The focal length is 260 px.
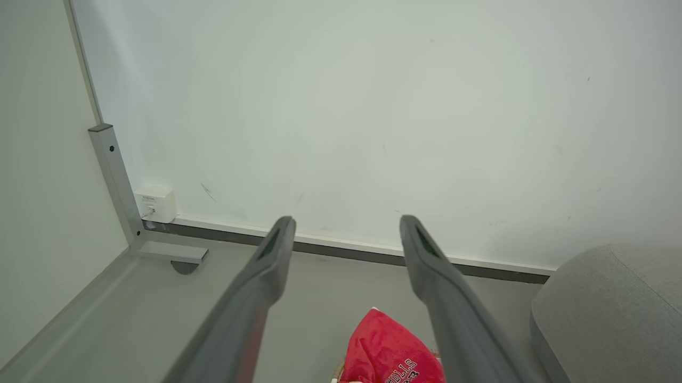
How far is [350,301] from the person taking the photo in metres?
0.70

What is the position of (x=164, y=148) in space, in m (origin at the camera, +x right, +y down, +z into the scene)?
(-0.476, -0.149, 0.685)

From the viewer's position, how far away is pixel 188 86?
0.60 meters

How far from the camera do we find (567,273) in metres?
0.53

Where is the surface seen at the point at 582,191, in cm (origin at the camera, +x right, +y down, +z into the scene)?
(64.7, -3.1, 67.2)

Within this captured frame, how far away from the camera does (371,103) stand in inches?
23.53

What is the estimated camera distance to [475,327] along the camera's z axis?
0.202ft

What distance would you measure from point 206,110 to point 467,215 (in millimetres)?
743

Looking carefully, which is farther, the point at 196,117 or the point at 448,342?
the point at 196,117

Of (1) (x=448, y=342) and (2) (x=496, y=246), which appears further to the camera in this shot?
(2) (x=496, y=246)

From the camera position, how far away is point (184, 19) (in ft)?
1.74

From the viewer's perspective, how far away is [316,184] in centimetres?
71.3

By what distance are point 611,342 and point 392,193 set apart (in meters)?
0.51

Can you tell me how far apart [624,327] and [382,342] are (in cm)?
39.9

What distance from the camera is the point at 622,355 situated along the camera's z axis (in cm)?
38.8

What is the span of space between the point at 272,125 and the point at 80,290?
54.5cm

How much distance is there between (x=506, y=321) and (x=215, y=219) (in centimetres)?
89.3

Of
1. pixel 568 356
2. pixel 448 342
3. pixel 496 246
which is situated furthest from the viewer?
pixel 496 246

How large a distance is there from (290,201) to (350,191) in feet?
0.58

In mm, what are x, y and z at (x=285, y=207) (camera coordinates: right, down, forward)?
(-162, 11, 758)

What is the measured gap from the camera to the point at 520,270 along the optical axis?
81.2cm

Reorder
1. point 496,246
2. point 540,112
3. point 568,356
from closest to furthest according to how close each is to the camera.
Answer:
point 568,356, point 540,112, point 496,246
